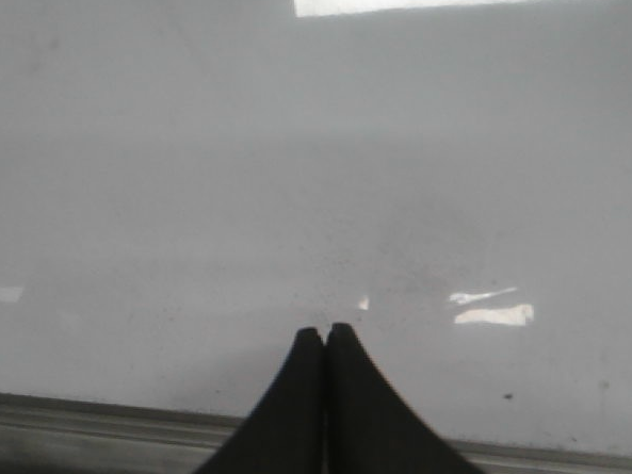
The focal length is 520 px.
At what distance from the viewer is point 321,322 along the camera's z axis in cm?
14.8

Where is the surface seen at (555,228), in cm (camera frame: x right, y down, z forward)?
(6.2, -0.2, 13.5)

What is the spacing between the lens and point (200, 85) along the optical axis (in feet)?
0.51

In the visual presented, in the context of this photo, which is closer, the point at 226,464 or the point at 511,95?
the point at 226,464

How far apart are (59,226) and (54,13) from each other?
0.07 meters

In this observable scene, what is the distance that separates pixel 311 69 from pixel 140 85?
5.3cm

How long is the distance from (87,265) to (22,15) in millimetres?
83

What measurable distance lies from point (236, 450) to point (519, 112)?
0.366 feet

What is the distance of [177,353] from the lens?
6.04 inches

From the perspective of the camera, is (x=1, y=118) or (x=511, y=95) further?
(x=1, y=118)

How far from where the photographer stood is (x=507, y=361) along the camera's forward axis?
0.450 ft

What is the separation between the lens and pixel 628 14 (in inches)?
5.29

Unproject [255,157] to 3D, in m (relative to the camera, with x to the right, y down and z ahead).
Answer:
(-0.018, -0.023, 0.151)

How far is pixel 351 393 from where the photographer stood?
8.5 centimetres

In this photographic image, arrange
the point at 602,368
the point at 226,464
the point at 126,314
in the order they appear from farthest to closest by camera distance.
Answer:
the point at 126,314
the point at 602,368
the point at 226,464

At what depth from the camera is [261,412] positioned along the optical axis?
0.08 m

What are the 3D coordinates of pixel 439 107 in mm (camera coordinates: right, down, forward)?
(34, -36, 142)

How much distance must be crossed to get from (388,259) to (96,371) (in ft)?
0.30

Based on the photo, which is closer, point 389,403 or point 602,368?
point 389,403

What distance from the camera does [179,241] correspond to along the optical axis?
0.507 feet

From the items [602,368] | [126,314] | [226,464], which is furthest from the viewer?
[126,314]

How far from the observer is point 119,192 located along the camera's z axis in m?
0.16

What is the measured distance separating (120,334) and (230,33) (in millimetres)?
95
